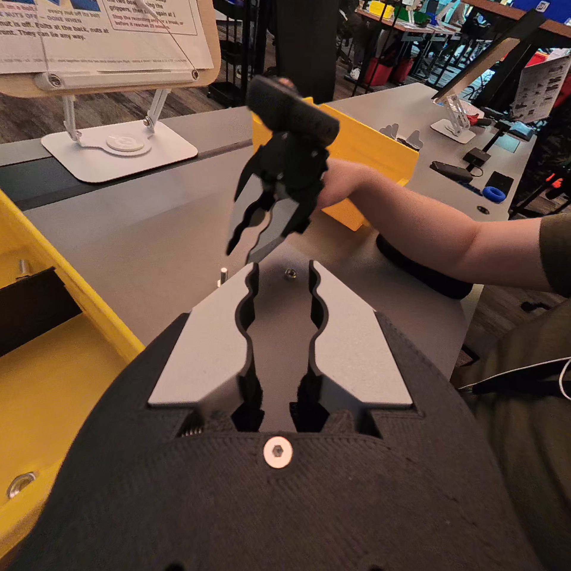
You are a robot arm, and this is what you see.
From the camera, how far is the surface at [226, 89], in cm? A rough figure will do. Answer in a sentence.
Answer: The distance between the lens and the surface at [226, 89] is 235cm.
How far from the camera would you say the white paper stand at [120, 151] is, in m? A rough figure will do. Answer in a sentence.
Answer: The camera sees the white paper stand at [120, 151] at a depth of 0.44m.
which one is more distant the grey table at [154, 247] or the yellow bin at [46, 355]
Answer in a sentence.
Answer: Ranking the grey table at [154, 247] and the yellow bin at [46, 355] by depth, the farther comes out as the grey table.
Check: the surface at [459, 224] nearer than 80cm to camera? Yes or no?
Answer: yes
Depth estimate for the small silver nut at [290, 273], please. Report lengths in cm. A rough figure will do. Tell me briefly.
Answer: The depth of the small silver nut at [290, 273] is 37cm.
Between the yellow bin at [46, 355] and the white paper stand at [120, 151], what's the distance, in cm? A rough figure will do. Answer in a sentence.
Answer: The white paper stand at [120, 151] lies at a distance from the yellow bin at [46, 355] of about 38cm.
